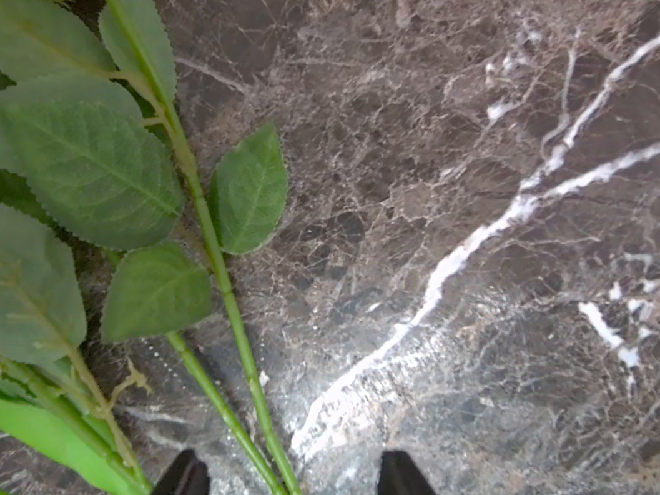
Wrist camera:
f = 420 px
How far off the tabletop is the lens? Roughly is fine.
about 178mm
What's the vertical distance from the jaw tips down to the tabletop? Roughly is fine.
about 88mm
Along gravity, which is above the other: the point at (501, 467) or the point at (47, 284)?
the point at (47, 284)
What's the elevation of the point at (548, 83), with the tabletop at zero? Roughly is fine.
about 0mm
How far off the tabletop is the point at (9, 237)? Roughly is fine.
about 37mm
